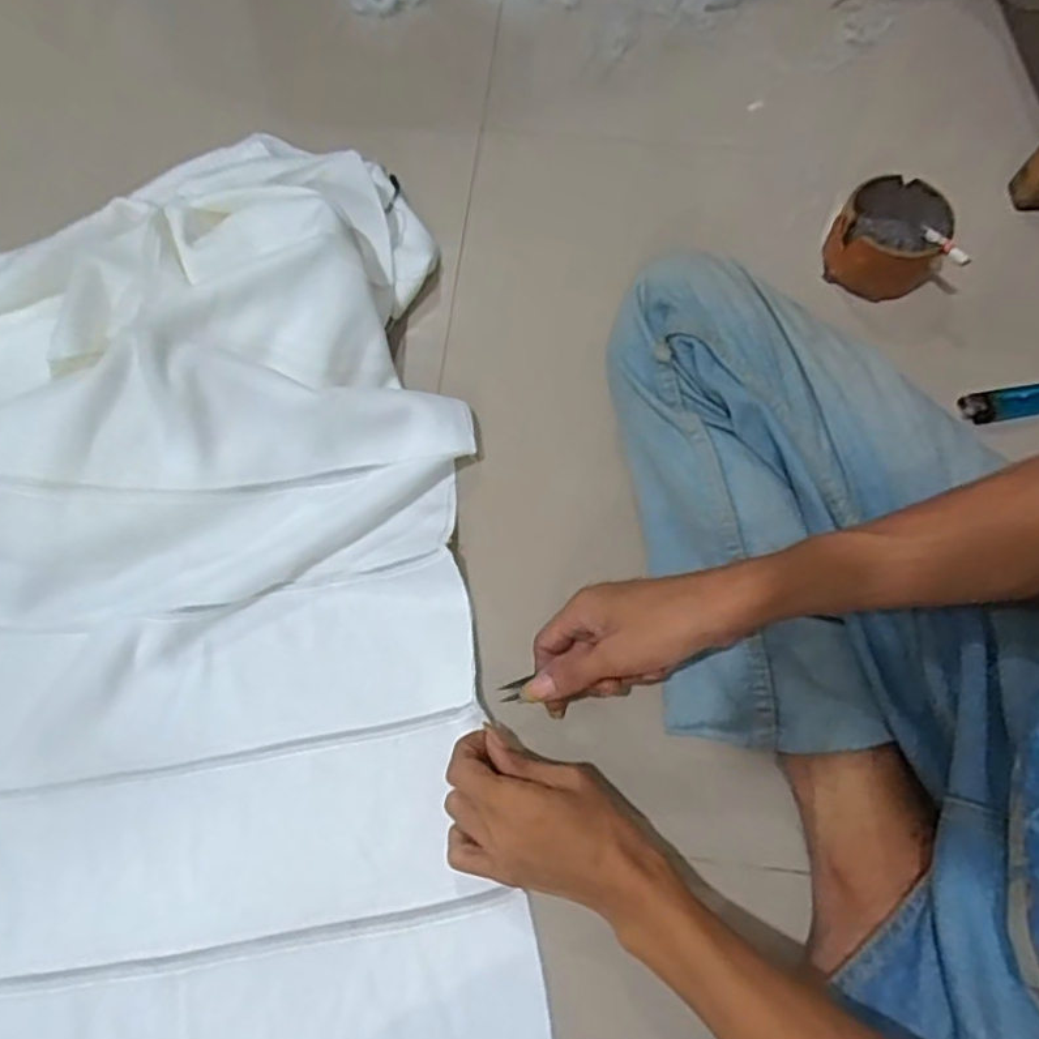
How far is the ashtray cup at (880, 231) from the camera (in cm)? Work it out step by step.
Edge pixels: (822, 245), (955, 245)
Actual span ≈ 10.5 cm
Span in the image = 955 - 822 = 133 px
Focal length ≈ 720 px
Depth = focal length · actual span / span in the image = 720 · 10.5 / 133 = 56.8 cm
